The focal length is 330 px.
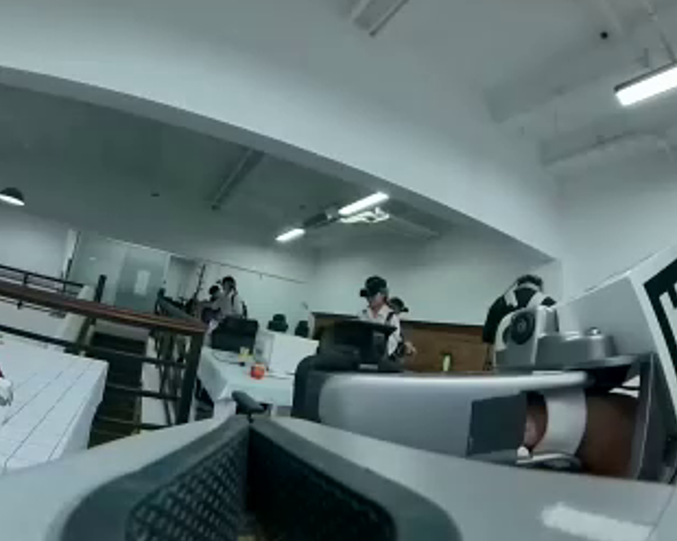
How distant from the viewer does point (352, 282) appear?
617.0 cm

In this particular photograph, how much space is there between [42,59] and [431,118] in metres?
2.770

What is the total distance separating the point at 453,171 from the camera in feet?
8.742

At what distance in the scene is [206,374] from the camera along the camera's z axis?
193.8 centimetres

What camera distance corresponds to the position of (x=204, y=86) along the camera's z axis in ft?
5.387

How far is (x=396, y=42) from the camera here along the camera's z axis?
2.524 meters

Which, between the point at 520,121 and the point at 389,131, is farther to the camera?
the point at 520,121

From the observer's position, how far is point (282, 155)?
202.3 centimetres

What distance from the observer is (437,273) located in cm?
506.8

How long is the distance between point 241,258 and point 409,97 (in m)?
3.939

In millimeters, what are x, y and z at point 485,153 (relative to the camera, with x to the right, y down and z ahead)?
(1371, -1031, 2958)

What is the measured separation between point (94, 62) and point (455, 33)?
2659 millimetres

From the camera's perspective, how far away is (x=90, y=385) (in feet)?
2.800

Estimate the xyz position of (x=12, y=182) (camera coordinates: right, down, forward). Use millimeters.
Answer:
(-5406, -1534, 3714)

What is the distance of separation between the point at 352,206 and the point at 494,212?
7.208 ft

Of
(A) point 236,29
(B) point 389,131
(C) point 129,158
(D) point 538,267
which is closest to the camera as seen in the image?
(A) point 236,29

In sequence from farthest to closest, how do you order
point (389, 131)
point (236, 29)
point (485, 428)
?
point (389, 131) > point (236, 29) > point (485, 428)

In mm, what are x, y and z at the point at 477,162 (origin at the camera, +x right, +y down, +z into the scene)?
(1236, -918, 2864)

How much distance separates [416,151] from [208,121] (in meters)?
1.531

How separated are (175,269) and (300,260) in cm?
224.3

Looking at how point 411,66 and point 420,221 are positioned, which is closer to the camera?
point 411,66

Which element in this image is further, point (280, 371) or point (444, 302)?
point (444, 302)

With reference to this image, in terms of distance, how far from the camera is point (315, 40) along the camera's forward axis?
2.120 metres
